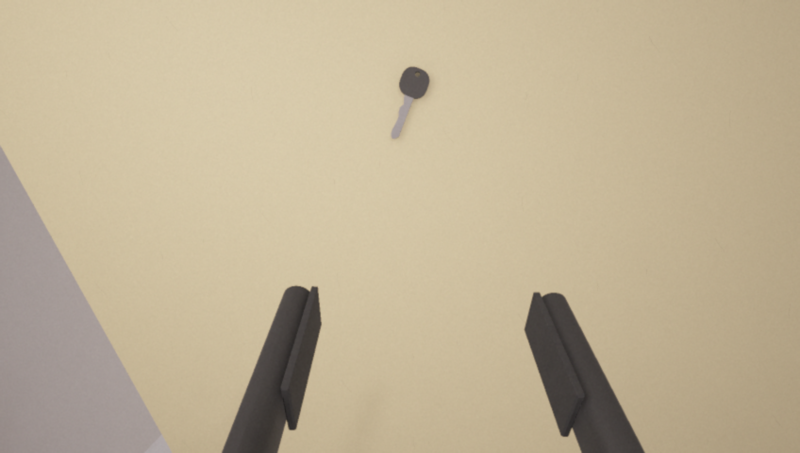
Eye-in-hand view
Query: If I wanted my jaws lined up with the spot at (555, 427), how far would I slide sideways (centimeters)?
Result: 12.5 cm right
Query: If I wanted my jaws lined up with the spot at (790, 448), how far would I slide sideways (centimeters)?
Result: 31.9 cm right
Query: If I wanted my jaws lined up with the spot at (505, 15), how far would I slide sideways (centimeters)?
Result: 6.7 cm right
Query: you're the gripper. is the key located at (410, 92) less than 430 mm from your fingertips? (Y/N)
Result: Y
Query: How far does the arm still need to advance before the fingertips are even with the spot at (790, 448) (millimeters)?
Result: roughly 95 mm
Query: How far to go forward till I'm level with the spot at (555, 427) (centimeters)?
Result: roughly 10.8 cm
